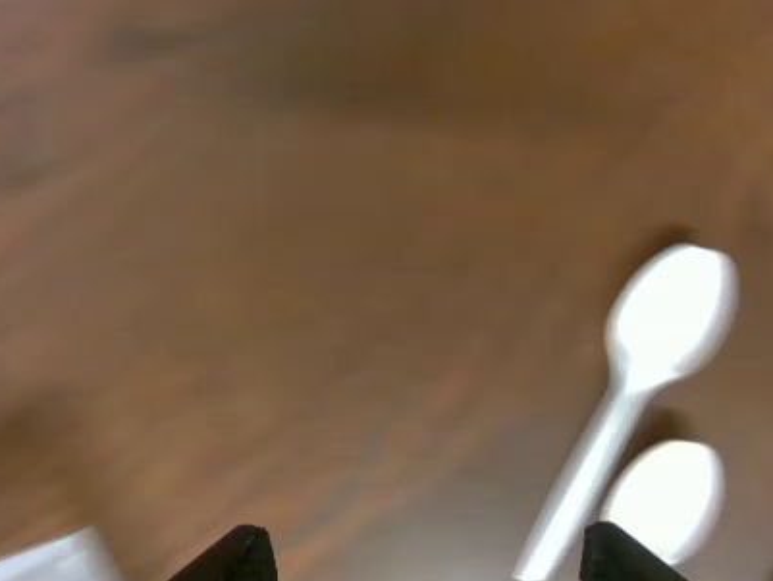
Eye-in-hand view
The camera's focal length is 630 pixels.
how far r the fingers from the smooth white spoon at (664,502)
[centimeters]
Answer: 22.1 centimetres
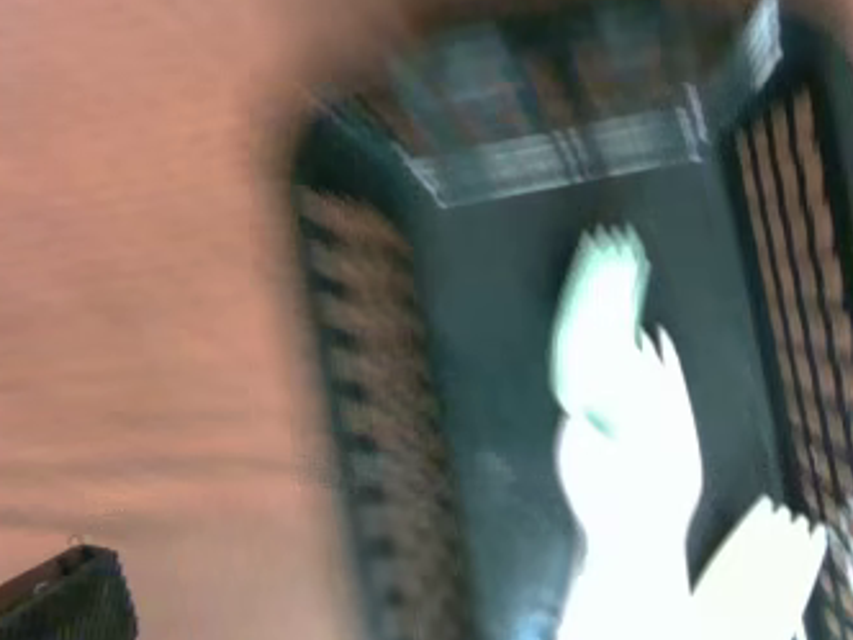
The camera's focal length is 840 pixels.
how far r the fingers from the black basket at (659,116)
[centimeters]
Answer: 18.4 centimetres
